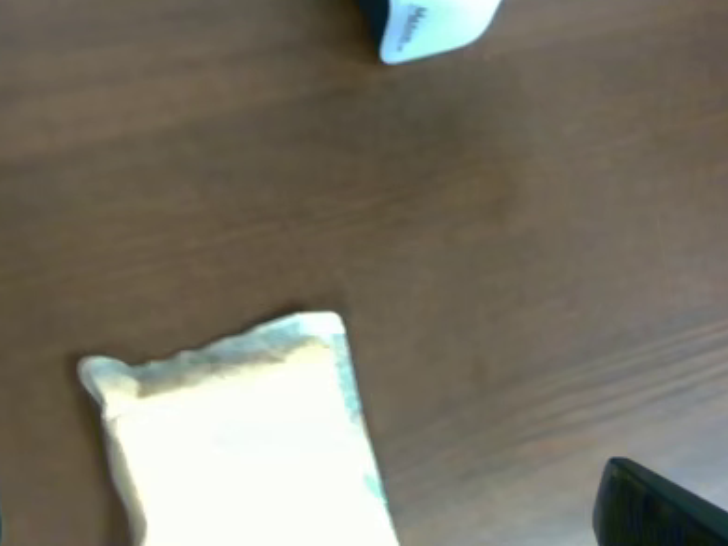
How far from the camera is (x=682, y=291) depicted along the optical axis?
0.45m

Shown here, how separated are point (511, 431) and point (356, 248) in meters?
0.15

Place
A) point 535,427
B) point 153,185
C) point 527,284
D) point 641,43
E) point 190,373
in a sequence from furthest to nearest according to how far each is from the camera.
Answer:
1. point 641,43
2. point 527,284
3. point 535,427
4. point 153,185
5. point 190,373

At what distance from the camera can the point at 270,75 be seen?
41.2cm

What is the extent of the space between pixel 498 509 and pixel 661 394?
14.4cm

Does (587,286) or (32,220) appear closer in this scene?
(32,220)

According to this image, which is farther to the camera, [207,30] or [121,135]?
[207,30]

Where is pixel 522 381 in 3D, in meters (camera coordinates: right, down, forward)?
(0.101, 0.070, 0.400)

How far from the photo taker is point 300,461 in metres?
0.33

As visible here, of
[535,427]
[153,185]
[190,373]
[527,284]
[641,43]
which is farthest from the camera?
[641,43]

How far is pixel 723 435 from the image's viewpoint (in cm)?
43.0

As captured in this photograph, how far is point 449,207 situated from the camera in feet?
1.38

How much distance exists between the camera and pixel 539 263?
0.43 meters

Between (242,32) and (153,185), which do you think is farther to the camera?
(242,32)

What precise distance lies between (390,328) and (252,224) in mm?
109

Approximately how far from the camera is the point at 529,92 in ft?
1.54

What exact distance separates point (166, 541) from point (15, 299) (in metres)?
0.16

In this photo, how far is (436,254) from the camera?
409 mm

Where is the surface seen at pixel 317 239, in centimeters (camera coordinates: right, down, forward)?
(-3.1, -2.1, 38.8)

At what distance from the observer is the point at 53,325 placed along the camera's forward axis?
32.9cm

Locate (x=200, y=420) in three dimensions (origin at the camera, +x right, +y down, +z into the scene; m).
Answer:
(-0.088, 0.079, 0.316)

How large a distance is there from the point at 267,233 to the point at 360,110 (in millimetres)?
114

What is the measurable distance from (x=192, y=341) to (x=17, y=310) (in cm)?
10.1
